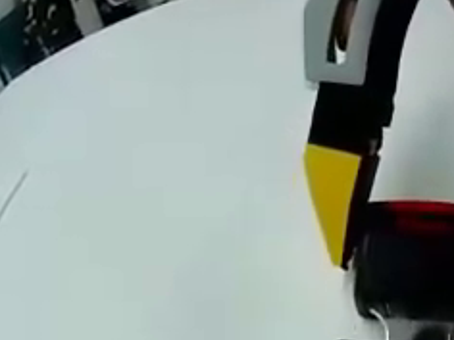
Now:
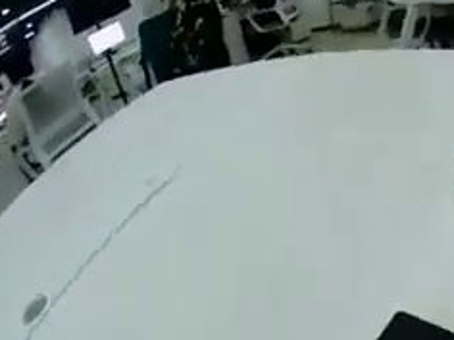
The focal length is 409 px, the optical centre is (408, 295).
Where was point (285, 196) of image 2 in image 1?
[152, 169]
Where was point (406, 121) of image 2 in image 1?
[295, 43]
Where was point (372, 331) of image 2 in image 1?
out of view
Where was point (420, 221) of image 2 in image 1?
hidden
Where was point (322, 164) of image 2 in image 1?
[194, 115]
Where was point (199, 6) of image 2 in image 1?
out of view
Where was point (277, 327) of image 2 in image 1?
out of view
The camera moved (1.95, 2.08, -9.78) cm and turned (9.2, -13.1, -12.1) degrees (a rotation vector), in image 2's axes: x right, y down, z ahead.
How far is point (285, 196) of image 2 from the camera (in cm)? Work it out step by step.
Match in image 1: (152, 169)
Lens distortion: too large to triangulate
Estimated depth ≈ 35.9 cm
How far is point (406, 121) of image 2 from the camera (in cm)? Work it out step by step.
Match in image 1: (295, 43)
Lens distortion: too large to triangulate
Estimated depth ≈ 43.6 cm
